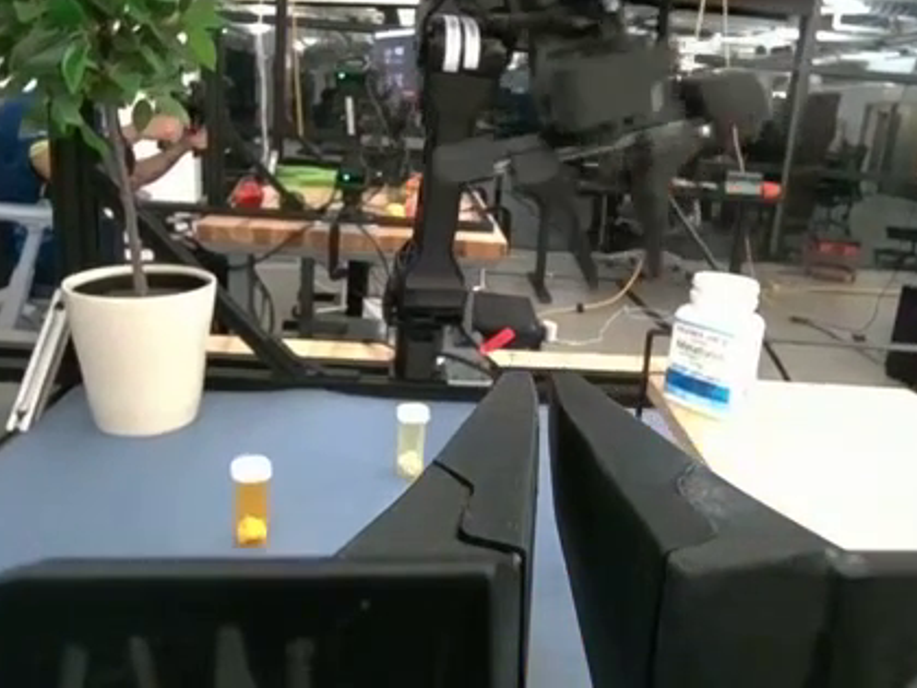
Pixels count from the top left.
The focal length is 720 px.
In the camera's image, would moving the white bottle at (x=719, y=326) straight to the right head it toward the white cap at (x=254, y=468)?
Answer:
no
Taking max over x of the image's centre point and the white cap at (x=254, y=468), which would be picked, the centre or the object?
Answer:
the centre
